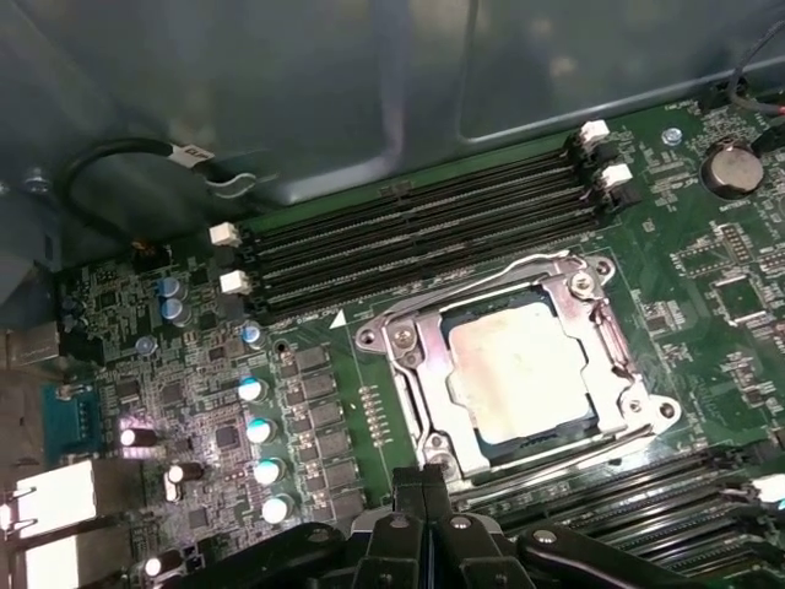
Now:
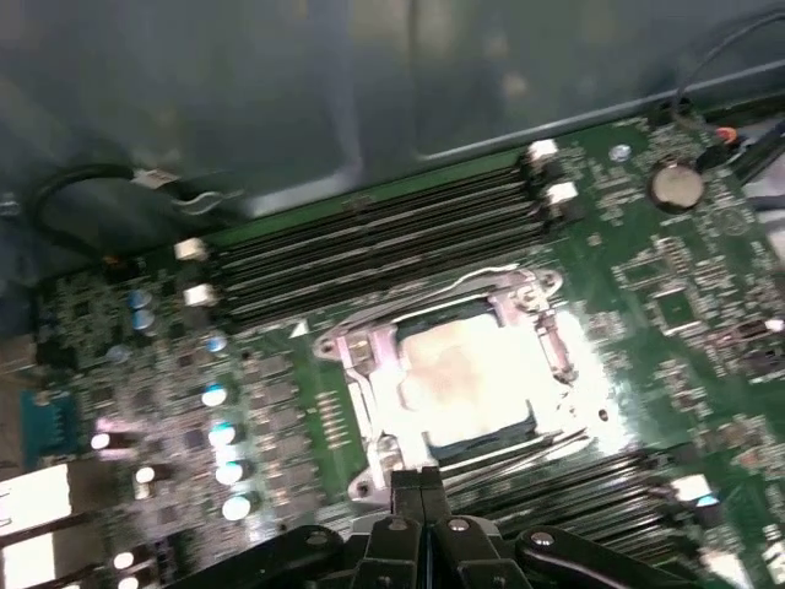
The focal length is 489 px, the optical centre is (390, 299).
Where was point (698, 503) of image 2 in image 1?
[779, 506]
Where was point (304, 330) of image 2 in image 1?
[344, 321]
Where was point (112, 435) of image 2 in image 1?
[138, 431]
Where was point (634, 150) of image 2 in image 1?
[686, 134]
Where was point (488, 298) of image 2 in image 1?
[539, 287]
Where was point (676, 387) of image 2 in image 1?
[744, 381]
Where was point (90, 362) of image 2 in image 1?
[115, 355]
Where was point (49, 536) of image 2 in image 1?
[72, 540]
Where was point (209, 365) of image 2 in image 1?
[242, 357]
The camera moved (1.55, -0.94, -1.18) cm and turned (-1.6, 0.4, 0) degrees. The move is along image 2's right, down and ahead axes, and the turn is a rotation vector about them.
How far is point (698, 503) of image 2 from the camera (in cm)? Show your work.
Match in image 1: (779, 506)
Lens distortion: small
Without the rotation = (779, 506) rotated by (1.6, -0.4, 0) degrees = (769, 489)
Parallax in x = 769 - 698 = 71 px
Pixels from centre = 769 - 390 = 379 px
Depth = (focal length × move right - pixels from centre × move ahead) / parallax = (489 × 1.55 - 379 × (-1.18)) / 71 = (757.95 - (-447.22)) / 71 = 1205.17 / 71 = 17.0 cm
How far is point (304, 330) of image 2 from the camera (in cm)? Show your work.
Match in image 1: (344, 321)
Lens distortion: small
Without the rotation = (344, 321) rotated by (1.6, -0.4, 0) degrees = (341, 307)
Parallax in x = 341 - 304 = 37 px
Pixels from centre = 341 - 390 = -49 px
Depth = (focal length × move right - pixels from centre × move ahead) / parallax = (489 × 1.55 - (-49) × (-1.18)) / 37 = (757.95 - 57.82) / 37 = 700.13 / 37 = 18.9 cm
